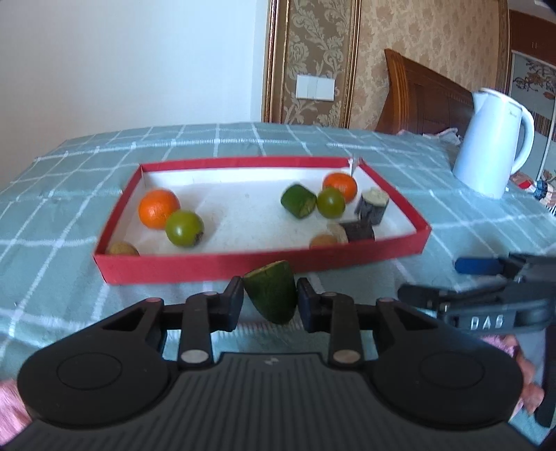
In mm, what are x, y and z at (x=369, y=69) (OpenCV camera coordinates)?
(457, -692, 985)

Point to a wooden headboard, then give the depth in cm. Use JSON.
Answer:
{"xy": [423, 93], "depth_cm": 107.6}

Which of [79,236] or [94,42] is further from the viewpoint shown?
[94,42]

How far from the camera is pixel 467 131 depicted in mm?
439

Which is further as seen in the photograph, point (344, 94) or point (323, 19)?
point (344, 94)

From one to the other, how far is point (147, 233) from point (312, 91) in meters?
0.86

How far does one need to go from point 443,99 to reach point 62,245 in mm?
1777

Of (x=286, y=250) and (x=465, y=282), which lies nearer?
(x=286, y=250)

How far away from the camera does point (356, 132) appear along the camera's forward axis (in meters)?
0.68

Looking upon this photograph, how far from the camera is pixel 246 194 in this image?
12.57 inches

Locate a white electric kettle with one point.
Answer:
(493, 142)

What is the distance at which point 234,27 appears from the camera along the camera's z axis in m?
0.71

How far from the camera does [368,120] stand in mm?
1134

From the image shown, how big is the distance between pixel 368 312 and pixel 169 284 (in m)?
0.16

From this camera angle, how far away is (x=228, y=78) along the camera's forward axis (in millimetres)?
811

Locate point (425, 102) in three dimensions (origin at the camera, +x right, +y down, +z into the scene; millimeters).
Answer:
(832, -632, 1100)

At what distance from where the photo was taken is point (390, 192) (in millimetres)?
305

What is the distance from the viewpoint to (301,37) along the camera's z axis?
745 millimetres

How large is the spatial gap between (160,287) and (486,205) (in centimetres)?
55.4
